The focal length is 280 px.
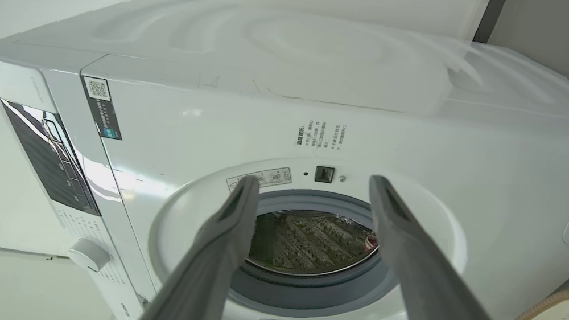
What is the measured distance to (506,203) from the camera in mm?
320

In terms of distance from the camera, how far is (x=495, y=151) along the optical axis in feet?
0.914

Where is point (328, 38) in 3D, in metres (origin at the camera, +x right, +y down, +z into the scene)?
(0.078, -0.214, 0.491)

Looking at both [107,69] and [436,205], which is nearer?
[107,69]

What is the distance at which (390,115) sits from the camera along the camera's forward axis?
0.872 ft

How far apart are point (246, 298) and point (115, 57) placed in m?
0.444

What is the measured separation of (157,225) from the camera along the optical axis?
0.399 m

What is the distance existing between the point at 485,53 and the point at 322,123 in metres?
0.542

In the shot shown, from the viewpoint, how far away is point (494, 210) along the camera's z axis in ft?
1.075

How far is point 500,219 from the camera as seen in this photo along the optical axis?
337mm

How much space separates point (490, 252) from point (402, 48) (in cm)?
37.6

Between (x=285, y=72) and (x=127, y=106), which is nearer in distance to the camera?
(x=127, y=106)

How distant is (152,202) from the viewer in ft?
1.183

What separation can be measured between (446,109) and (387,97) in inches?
2.55

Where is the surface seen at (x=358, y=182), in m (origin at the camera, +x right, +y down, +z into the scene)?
(0.092, 0.028, 0.341)

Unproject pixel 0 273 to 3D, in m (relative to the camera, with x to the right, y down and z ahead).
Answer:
(-1.197, 0.479, 1.208)

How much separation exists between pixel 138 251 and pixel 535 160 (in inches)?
20.99

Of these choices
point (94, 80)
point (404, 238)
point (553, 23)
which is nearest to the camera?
point (404, 238)

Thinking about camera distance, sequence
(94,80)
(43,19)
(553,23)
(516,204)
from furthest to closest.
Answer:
(43,19) > (553,23) > (516,204) > (94,80)

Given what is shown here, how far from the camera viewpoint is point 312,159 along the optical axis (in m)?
0.324

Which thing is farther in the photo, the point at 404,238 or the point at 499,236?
the point at 499,236

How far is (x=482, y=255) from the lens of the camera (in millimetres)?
380

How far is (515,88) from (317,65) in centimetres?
29.9
